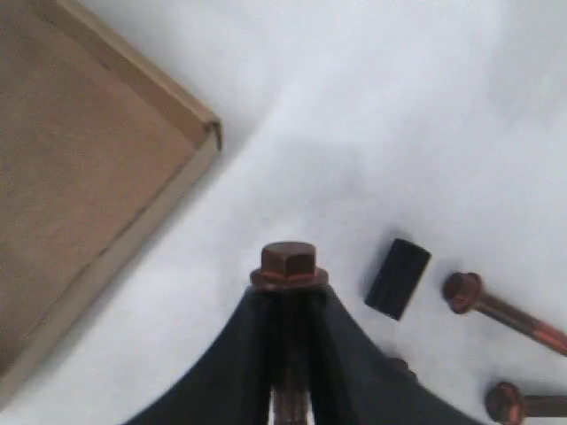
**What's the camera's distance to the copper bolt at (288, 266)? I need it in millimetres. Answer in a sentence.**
The copper bolt at (288, 266) has a depth from the camera of 105 mm.

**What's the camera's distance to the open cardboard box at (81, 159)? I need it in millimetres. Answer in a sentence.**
The open cardboard box at (81, 159) has a depth from the camera of 195 mm.

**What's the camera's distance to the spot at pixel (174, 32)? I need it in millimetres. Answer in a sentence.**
The spot at pixel (174, 32) has a depth from the camera of 197 mm.

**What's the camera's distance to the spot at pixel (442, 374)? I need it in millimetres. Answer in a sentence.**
The spot at pixel (442, 374) has a depth from the camera of 217 mm.

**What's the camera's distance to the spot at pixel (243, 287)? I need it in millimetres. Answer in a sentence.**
The spot at pixel (243, 287) has a depth from the camera of 205 mm.

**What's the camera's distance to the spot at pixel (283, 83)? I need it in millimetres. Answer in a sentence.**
The spot at pixel (283, 83) has a depth from the camera of 202 mm.

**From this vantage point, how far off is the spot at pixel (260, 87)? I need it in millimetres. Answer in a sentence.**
The spot at pixel (260, 87) has a depth from the camera of 201 mm.

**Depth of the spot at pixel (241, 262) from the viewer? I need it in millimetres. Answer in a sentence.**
Looking through the camera, the spot at pixel (241, 262) is about 205 mm away.

